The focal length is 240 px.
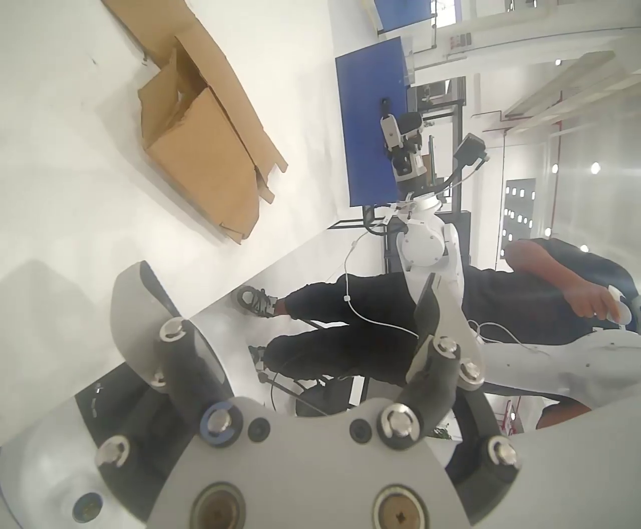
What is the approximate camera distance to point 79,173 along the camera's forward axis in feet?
0.453

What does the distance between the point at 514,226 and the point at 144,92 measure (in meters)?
8.286

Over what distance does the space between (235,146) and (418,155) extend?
351 mm

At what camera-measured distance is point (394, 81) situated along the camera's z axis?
582 mm

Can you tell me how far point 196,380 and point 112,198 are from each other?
15.5 centimetres

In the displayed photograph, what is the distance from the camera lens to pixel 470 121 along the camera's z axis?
19.501 feet

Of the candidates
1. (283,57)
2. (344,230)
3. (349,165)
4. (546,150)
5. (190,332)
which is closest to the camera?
(190,332)

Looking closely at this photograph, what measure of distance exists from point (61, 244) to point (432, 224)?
1.594 feet

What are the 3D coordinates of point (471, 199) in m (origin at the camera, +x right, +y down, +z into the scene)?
(4.408, -1.776, 6.419)

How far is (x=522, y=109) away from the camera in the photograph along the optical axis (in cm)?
542.2

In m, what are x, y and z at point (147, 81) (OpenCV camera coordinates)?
(-0.126, -0.141, 0.173)

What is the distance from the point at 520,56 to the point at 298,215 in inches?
249.07

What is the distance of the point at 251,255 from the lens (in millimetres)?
286

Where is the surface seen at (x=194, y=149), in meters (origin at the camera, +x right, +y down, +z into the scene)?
(-0.093, -0.092, 0.188)

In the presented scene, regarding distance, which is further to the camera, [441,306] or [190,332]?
[441,306]

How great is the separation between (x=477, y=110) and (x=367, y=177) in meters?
7.443

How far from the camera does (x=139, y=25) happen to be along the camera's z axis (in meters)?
0.159

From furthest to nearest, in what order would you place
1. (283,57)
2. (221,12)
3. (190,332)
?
(283,57), (221,12), (190,332)

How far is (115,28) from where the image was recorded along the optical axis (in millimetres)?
150

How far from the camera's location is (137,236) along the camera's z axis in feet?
0.558

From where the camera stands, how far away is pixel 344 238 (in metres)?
2.764

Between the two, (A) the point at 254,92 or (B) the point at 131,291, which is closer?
(B) the point at 131,291

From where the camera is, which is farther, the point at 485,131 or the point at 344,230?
the point at 485,131
